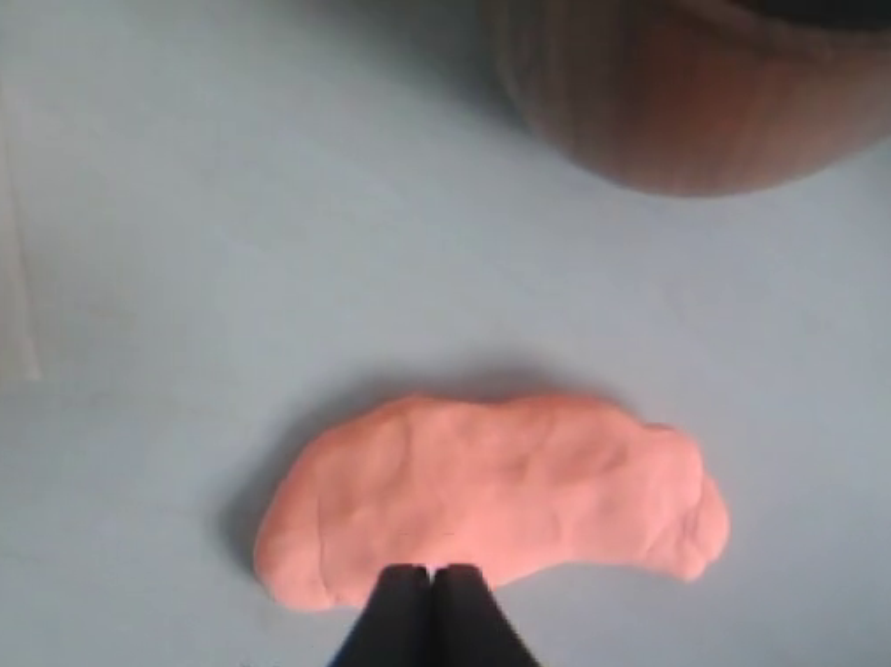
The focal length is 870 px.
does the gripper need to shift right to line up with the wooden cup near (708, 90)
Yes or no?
Yes
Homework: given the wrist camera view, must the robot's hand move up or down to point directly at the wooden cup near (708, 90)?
Up
